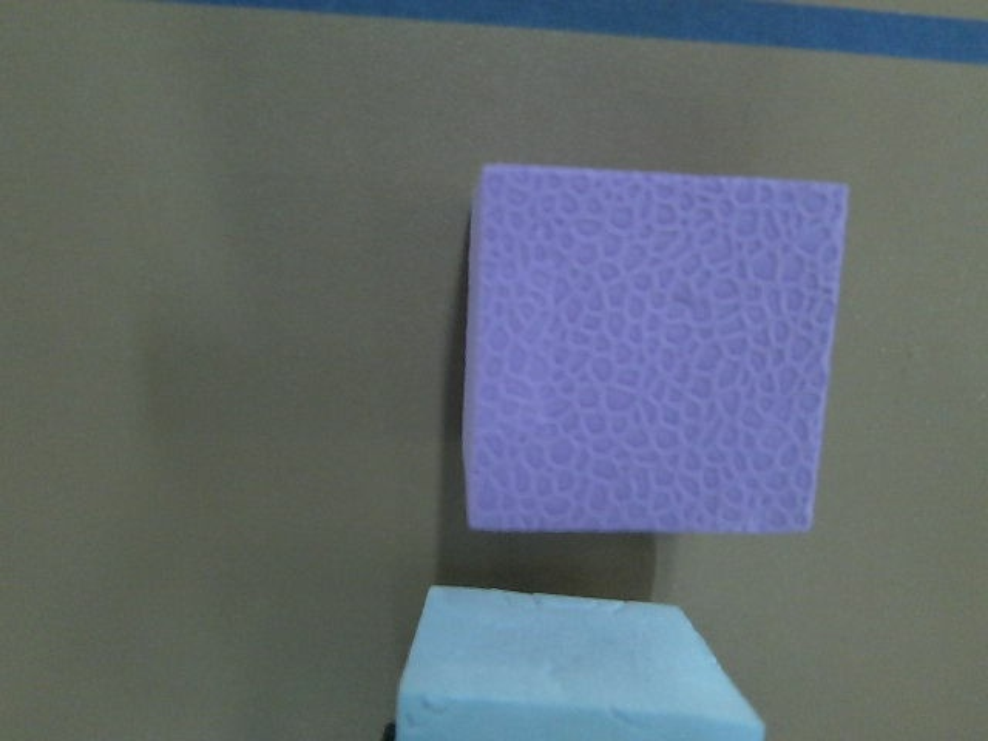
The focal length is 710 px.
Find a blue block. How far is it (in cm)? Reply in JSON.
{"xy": [505, 664], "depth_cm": 12.7}
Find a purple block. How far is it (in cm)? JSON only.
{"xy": [653, 309], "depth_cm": 11.7}
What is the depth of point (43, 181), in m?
0.16
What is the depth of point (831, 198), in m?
0.12
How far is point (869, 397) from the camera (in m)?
0.19
